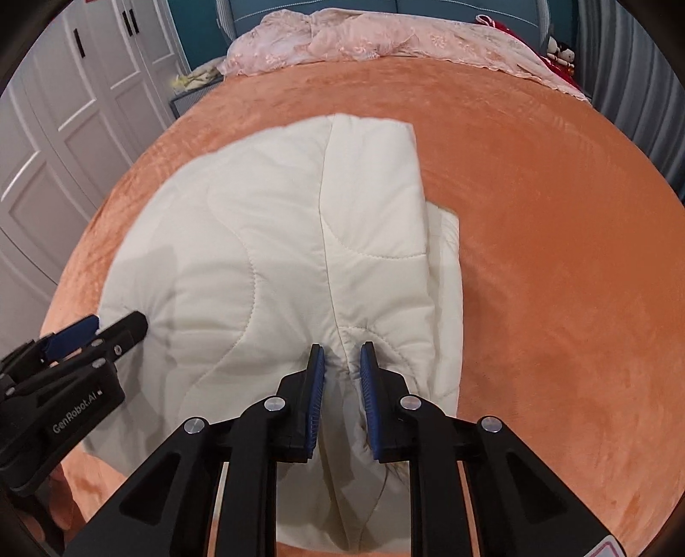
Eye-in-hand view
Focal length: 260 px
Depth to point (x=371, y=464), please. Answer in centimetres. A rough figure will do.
Approx. 9 centimetres
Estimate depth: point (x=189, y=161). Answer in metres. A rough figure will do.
Approx. 0.40 metres
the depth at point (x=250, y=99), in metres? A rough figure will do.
Approx. 0.56 metres
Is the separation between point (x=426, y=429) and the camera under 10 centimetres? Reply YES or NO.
YES
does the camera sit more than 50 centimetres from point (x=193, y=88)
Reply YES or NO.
YES
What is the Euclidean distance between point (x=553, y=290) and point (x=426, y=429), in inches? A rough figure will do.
Approx. 9 inches
